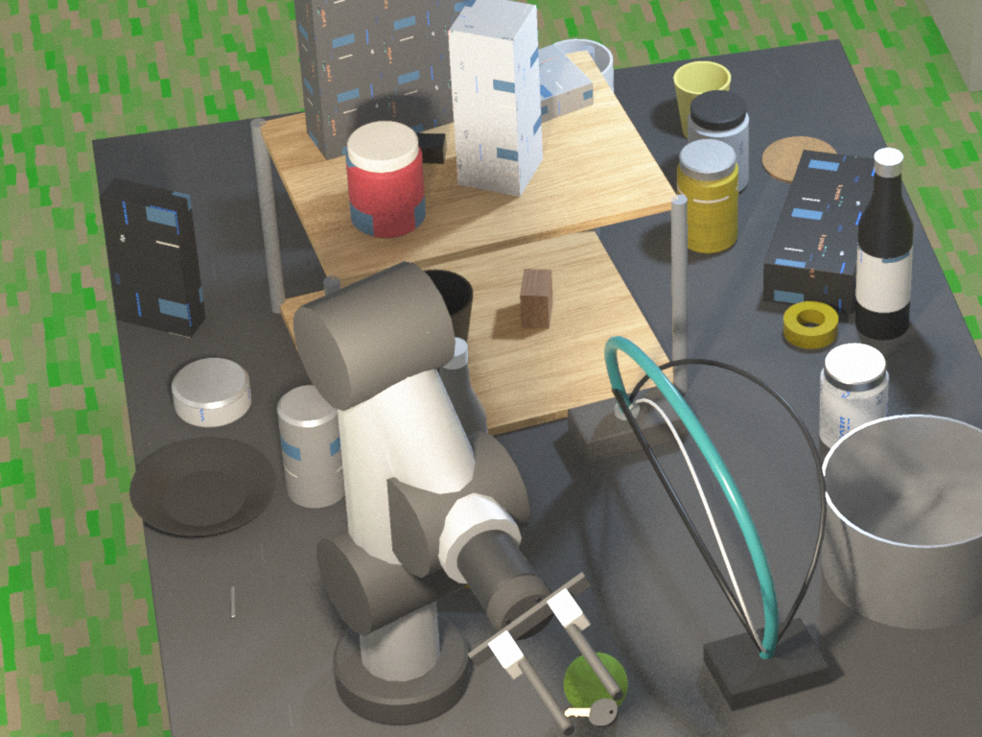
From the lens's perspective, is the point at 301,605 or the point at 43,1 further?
the point at 43,1

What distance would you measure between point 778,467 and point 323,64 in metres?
0.643

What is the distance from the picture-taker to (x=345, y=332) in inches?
117.23

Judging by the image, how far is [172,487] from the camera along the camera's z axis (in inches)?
139.96

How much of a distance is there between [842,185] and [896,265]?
220mm

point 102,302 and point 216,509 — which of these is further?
point 102,302

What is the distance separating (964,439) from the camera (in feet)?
11.220

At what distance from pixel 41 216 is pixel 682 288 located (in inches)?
82.58

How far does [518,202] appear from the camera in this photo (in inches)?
137.40

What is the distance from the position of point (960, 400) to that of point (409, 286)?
84.3 centimetres

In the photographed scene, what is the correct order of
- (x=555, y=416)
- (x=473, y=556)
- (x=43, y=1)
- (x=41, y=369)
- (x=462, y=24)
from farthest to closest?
(x=43, y=1), (x=41, y=369), (x=555, y=416), (x=462, y=24), (x=473, y=556)

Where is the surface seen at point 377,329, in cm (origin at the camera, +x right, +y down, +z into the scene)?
(-10.2, -3.5, 298.7)

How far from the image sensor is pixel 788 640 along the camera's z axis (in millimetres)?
3307

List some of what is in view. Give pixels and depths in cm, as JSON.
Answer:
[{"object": "box", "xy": [152, 257], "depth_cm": 369.5}]

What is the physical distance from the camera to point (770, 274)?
3.730 meters

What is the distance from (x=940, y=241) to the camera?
5.263 metres

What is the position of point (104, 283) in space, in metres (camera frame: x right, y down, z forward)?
(-0.613, -0.134, 5.275)

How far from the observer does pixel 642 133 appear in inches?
157.97
